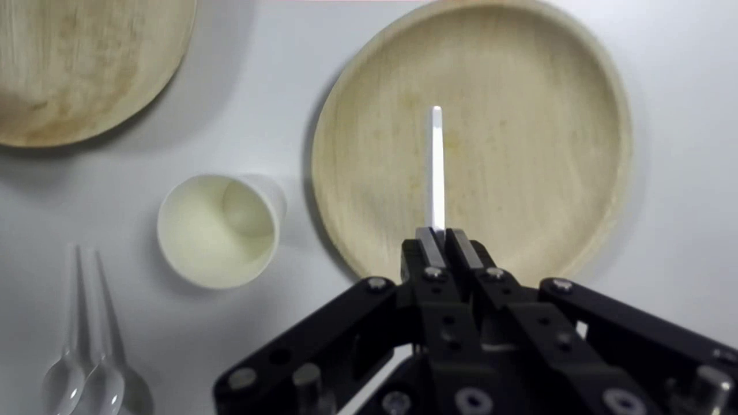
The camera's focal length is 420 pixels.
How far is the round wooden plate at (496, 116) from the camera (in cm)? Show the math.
Physical size ≈ 24.1 cm
Edges: (315, 131), (632, 149)
Size in pixels = √((632 - 315)² + (149 - 131)²) = 318 px
Distance = focal length × physical size / size in pixels = 420 × 24.1 / 318 = 31.8 cm
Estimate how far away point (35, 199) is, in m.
0.36
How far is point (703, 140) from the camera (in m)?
0.35
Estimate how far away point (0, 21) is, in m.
0.33
